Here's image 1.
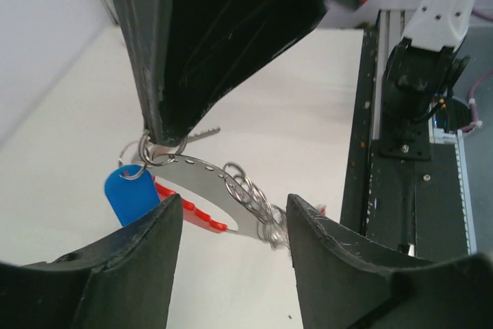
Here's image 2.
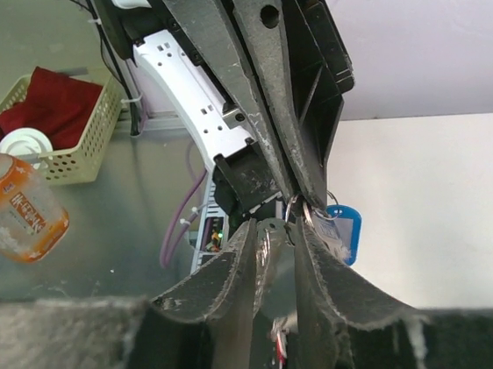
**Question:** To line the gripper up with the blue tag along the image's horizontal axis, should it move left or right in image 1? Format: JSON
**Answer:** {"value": "left"}

